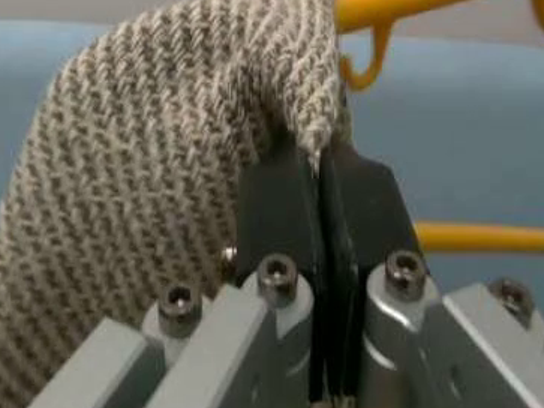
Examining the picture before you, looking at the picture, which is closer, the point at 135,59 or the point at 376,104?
the point at 135,59

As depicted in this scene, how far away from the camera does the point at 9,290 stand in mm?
142

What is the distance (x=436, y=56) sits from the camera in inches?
27.17

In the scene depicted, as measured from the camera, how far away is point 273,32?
0.457 ft

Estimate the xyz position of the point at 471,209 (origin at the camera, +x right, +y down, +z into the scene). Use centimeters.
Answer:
(29.6, 0.5, 72.9)

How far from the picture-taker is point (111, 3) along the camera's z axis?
0.69 metres

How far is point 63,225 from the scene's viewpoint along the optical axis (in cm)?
14.3

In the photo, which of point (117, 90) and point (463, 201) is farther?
point (463, 201)

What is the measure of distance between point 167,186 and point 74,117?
3.1cm

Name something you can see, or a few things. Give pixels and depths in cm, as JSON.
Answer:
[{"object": "sweater", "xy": [141, 168], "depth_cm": 14.3}]

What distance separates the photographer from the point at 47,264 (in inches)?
5.66

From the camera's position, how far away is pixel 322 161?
12.8cm

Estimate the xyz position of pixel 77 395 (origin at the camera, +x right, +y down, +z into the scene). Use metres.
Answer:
(-0.028, 0.020, 0.070)

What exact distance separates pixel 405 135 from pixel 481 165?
0.419 ft

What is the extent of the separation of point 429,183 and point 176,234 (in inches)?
24.26

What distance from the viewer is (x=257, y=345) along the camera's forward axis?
7.9cm

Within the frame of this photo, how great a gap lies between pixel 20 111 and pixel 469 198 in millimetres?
624
